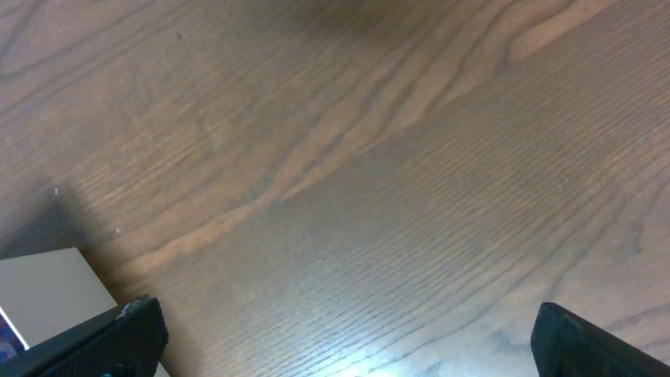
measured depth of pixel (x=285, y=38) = 33.5 cm
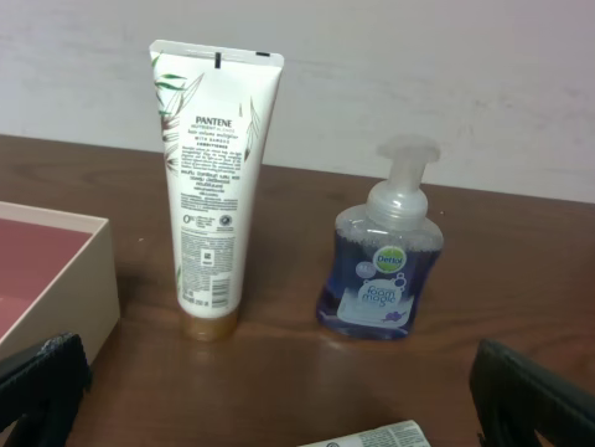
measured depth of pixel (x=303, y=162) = 60.5 cm
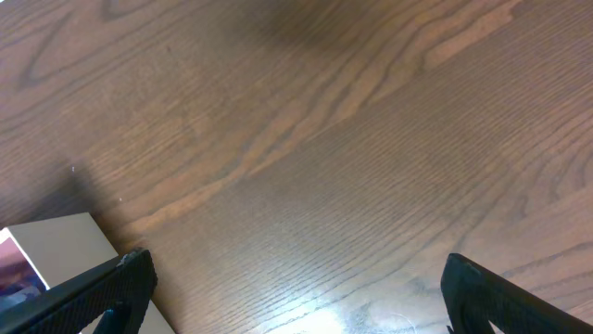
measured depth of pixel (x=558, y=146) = 30.0 cm
